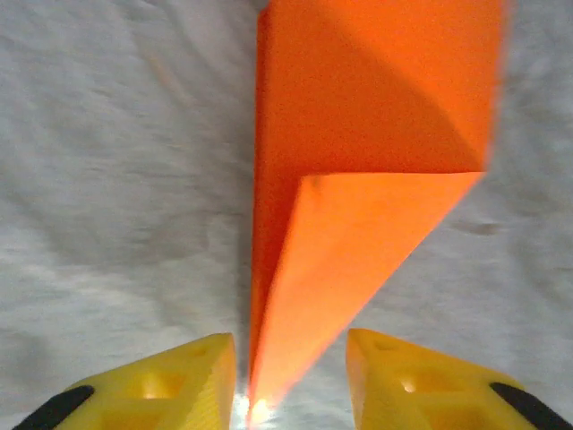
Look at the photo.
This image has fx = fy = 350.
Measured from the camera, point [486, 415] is 0.056 m away.
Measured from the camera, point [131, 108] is 0.108 m away.
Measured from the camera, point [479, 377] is 0.065 m away.
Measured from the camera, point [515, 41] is 0.140 m away.
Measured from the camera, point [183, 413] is 0.057 m away.
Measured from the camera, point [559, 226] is 0.162 m away.
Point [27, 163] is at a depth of 0.103 m.
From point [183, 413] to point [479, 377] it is 0.054 m.
